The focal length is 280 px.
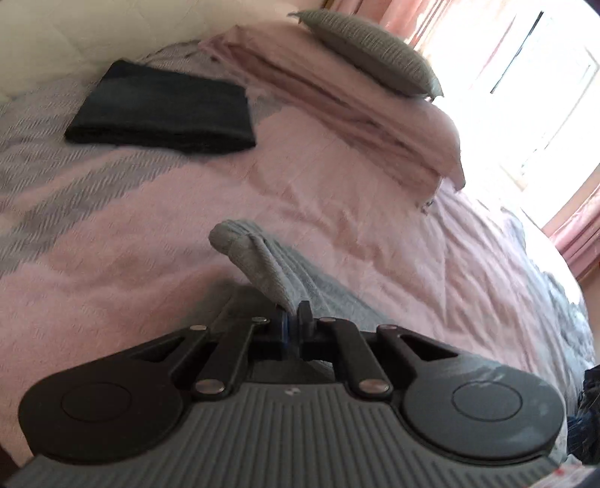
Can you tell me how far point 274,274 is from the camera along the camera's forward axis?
0.576ft

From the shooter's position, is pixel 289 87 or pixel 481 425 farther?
pixel 289 87

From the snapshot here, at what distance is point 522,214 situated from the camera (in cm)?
101.7

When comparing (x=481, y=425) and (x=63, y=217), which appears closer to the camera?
(x=481, y=425)

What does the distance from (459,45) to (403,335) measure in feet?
5.82

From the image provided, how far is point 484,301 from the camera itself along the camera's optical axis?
0.46 meters

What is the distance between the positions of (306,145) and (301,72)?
0.763 feet

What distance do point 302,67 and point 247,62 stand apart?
15.8 centimetres

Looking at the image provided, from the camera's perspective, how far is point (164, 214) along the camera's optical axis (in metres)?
0.31

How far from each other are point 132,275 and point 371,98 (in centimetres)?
59.4

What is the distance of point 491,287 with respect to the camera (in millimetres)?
491

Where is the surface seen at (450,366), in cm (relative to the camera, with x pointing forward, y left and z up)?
(6.2, -4.4, -3.5)

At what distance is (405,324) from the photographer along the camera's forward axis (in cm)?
34.8

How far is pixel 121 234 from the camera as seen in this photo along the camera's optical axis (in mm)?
266

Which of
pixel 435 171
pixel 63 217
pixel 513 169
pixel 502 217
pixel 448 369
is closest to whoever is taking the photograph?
pixel 448 369

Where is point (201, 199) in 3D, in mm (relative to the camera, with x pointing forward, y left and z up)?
(348, 117, 52)

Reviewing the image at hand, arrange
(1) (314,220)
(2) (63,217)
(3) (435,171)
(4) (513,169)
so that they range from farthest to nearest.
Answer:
1. (4) (513,169)
2. (3) (435,171)
3. (1) (314,220)
4. (2) (63,217)

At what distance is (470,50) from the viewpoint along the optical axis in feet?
3.56

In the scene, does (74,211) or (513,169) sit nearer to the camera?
(74,211)

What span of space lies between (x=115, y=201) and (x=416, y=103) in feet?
2.12

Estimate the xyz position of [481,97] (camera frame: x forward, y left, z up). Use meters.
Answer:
(1.770, -1.644, 1.233)

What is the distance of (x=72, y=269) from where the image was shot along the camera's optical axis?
0.22 meters

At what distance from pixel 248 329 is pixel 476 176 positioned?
47.17 inches
